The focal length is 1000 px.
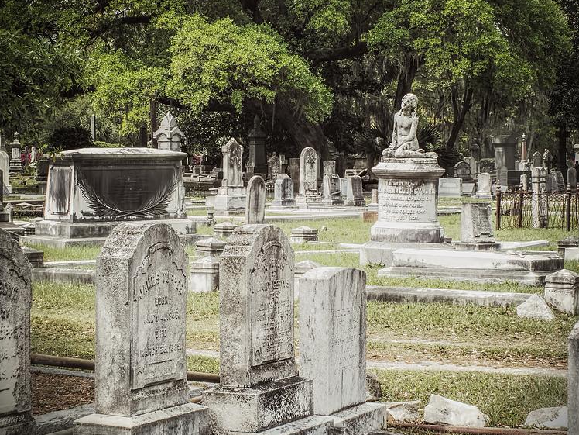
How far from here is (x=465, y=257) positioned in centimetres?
1527

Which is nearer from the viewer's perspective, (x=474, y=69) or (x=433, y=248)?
(x=433, y=248)

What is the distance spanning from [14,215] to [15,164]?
27088 millimetres

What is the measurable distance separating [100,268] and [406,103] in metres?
13.3

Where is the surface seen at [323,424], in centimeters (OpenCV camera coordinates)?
(25, 153, 737)

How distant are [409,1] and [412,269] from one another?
83.2 ft

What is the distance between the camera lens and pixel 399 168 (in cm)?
1826

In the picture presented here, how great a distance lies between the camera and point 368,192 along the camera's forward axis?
137 feet

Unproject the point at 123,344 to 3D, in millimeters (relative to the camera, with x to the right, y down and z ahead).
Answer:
(-1077, 823, 6461)

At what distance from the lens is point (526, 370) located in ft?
31.4

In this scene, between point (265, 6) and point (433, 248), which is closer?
point (433, 248)

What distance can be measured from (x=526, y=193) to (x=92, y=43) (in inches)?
720

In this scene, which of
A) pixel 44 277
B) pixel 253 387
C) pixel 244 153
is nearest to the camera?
pixel 253 387

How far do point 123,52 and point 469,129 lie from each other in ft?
104

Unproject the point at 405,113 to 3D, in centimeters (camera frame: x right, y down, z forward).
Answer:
(224, -200, 1914)

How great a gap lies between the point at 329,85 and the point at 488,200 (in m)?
10.3

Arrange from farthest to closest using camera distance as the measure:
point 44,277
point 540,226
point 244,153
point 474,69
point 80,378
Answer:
point 244,153 → point 474,69 → point 540,226 → point 44,277 → point 80,378

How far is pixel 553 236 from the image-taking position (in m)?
23.5

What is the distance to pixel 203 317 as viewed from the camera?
40.8ft

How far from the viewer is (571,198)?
29.1m

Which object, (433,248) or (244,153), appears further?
(244,153)

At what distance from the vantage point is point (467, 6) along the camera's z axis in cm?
3750

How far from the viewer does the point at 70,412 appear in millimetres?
7536
